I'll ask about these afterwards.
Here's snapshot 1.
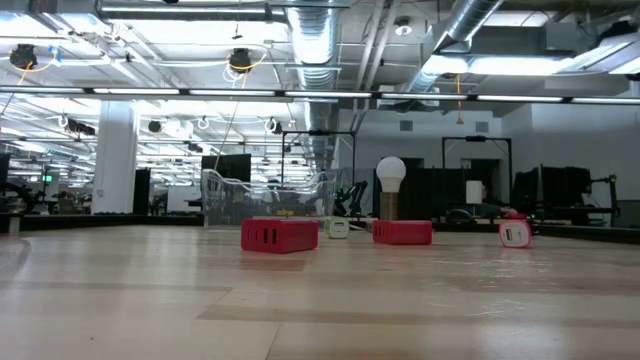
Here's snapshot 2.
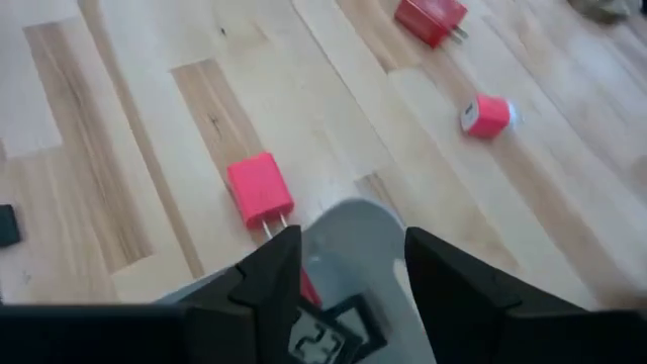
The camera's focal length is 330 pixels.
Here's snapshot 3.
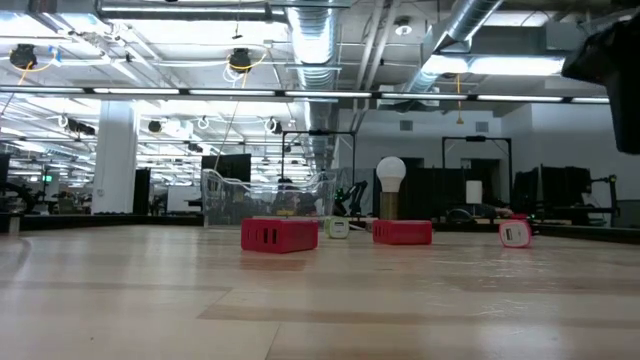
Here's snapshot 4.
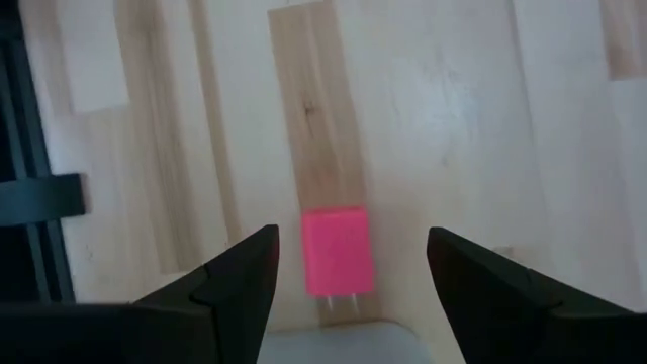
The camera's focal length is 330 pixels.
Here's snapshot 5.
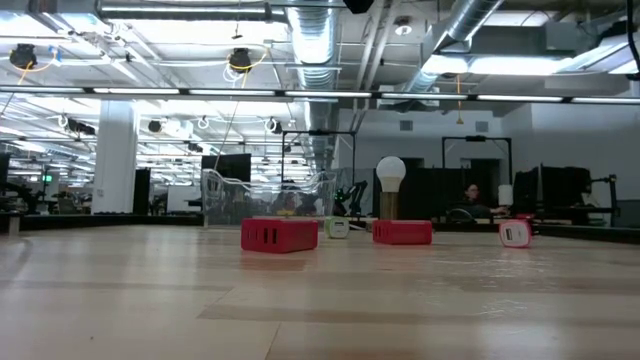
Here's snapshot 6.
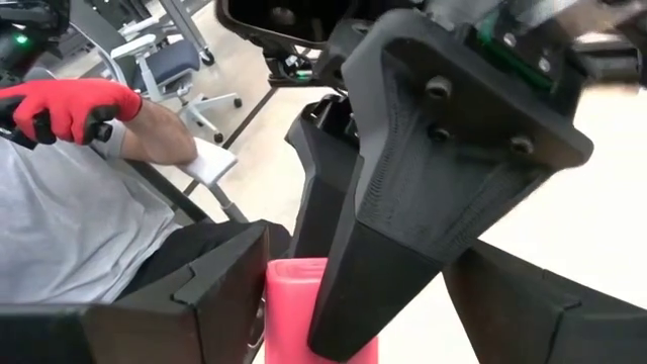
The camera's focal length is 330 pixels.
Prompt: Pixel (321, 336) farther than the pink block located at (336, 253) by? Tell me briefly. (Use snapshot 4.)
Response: Just about 0.033 m.

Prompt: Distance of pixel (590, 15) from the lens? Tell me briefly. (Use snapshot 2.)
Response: 0.407 m or so.

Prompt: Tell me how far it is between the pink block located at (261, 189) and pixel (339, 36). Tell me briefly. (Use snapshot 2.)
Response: Around 0.187 m.

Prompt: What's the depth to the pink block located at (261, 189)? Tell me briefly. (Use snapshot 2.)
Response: Its depth is about 0.210 m.

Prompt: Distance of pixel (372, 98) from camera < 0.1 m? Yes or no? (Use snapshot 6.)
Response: Yes.

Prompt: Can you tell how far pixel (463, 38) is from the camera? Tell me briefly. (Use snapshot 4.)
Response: Pixel (463, 38) sits about 0.177 m away.

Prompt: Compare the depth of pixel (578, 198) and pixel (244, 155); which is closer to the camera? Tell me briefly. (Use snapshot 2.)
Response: Pixel (244, 155) is closer.

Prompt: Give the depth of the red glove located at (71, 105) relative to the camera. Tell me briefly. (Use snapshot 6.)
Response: It's 0.464 m away.

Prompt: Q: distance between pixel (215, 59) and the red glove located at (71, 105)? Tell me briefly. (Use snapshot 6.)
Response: Estimated: 3.302 m.

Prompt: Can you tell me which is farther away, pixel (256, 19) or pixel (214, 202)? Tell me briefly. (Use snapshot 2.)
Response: Pixel (256, 19) is further.

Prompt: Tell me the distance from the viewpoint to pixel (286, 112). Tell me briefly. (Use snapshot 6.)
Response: 2.324 m or so.

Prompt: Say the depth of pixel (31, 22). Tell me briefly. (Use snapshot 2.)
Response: 0.259 m.

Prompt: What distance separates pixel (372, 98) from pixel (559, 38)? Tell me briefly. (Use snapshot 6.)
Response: Roughly 0.043 m.

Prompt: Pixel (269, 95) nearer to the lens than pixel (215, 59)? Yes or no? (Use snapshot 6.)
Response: Yes.

